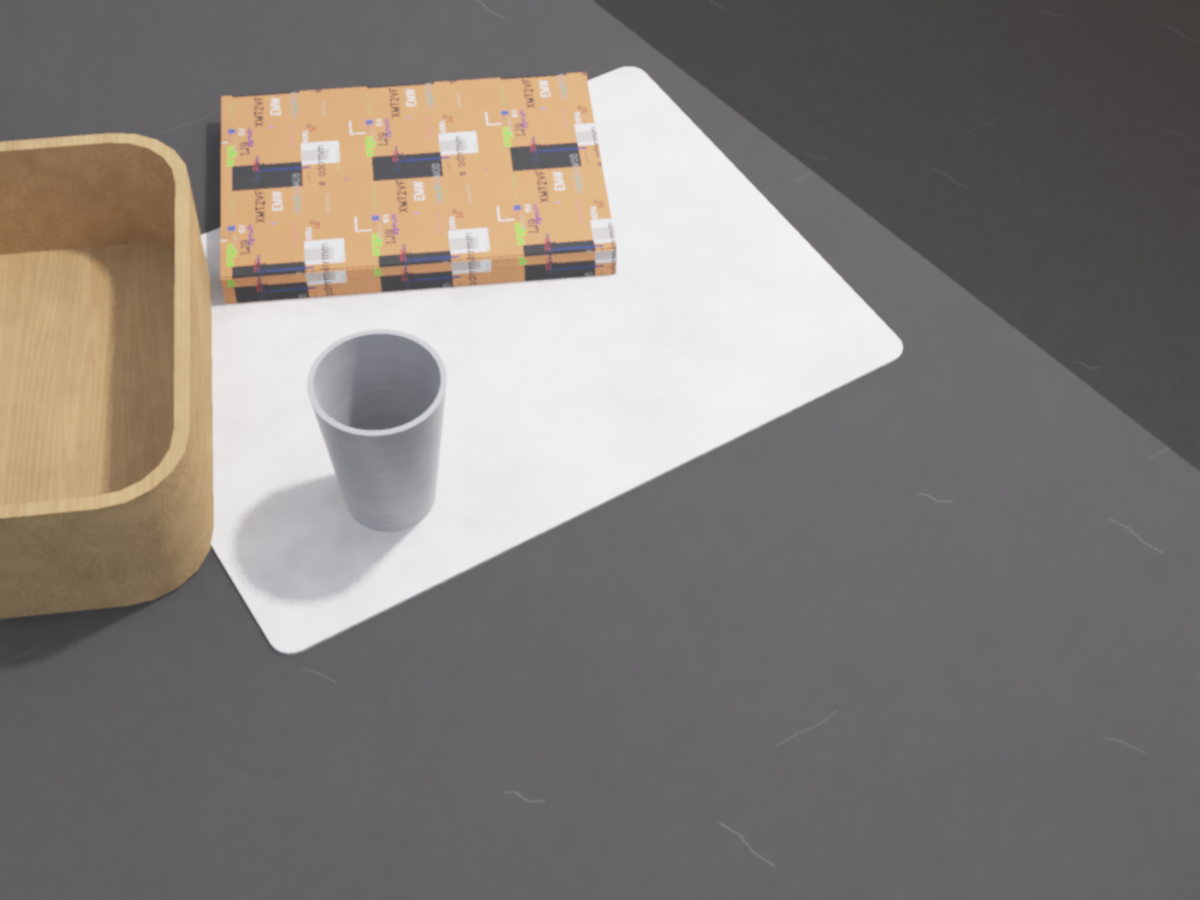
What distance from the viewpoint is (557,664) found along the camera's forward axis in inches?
36.70

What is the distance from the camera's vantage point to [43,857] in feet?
2.83

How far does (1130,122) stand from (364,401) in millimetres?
1372

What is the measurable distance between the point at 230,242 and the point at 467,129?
166mm

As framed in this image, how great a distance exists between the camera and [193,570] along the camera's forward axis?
3.142 ft

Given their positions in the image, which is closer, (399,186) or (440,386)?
(440,386)

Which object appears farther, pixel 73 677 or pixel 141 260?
pixel 141 260

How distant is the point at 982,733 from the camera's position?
912 millimetres

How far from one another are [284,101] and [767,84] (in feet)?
3.46

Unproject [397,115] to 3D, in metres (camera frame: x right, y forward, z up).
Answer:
(-0.125, 1.147, 0.206)

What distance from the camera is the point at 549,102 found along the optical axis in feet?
3.79

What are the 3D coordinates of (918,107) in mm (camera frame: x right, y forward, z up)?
(359, 2096, 386)

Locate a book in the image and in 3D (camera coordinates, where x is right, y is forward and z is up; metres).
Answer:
(411,188), at (-0.112, 1.107, 0.156)

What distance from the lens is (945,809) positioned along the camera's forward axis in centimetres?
88.6

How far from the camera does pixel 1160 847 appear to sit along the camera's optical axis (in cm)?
87.6

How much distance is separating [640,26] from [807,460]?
1.26 meters

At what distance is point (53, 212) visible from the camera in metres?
1.07

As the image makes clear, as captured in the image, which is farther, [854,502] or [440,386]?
[854,502]
